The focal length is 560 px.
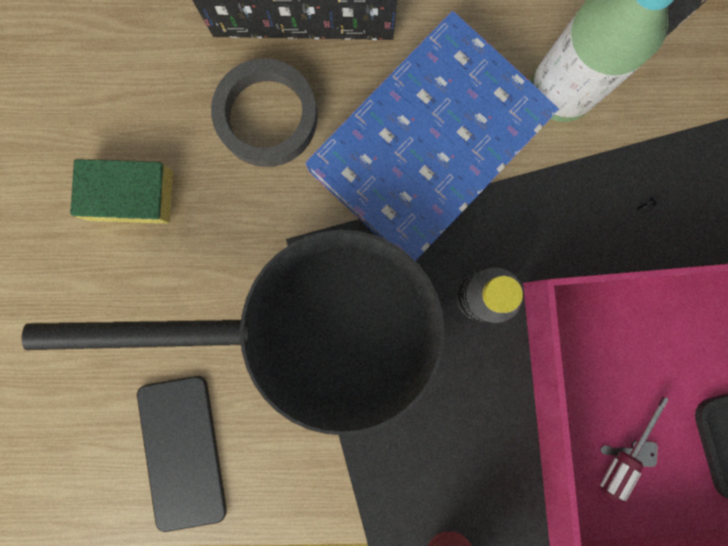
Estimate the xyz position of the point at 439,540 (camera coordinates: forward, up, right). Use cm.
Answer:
(53.2, -25.2, 7.2)

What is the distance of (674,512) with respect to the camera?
0.55 m

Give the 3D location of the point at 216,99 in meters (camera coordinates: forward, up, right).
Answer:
(0.553, 0.170, -0.145)

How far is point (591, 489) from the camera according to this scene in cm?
55.0

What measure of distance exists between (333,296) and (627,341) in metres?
0.29

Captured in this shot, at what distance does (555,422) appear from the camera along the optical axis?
19.71 inches

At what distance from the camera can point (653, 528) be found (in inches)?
21.57

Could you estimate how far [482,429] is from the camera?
0.56 m

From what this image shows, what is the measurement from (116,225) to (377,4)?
333mm

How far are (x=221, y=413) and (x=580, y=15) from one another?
0.48 metres

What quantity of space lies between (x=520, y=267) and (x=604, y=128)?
6.55 inches

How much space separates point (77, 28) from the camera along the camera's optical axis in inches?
22.93

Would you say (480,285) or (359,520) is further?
(359,520)

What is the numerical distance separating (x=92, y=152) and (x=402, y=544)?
500 millimetres

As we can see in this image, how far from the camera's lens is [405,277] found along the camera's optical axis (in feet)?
1.84

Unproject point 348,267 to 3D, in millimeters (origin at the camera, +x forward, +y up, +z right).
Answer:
(562, 6, -16)

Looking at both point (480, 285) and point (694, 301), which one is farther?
point (694, 301)

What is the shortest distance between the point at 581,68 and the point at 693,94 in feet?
0.63

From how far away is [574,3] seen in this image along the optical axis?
1.907 feet

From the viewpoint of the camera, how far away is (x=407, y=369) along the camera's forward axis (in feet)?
1.83
